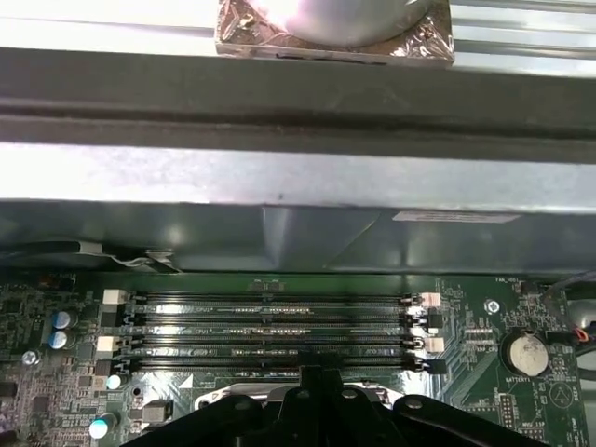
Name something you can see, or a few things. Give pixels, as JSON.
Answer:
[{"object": "grey case wall", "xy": [280, 234]}]

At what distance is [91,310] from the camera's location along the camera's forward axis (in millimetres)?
182

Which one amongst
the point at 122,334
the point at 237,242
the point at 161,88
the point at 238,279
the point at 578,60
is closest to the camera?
the point at 161,88

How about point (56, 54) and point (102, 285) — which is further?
point (102, 285)

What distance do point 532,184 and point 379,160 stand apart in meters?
0.02

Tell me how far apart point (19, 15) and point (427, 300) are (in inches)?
11.84

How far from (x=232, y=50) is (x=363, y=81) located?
0.22m

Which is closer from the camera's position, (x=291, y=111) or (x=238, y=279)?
(x=291, y=111)

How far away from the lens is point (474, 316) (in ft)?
0.64

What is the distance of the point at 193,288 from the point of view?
0.613 feet

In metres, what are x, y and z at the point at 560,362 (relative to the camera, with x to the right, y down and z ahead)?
(0.138, 0.071, 0.192)

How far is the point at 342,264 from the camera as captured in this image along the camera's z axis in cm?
17.6

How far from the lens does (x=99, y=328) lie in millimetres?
164

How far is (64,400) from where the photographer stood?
0.563ft

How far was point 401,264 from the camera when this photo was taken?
0.17 m

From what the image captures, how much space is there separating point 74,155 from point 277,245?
102mm

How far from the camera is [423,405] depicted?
10.8 centimetres

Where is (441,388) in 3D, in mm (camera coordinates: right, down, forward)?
(73, 81, 184)
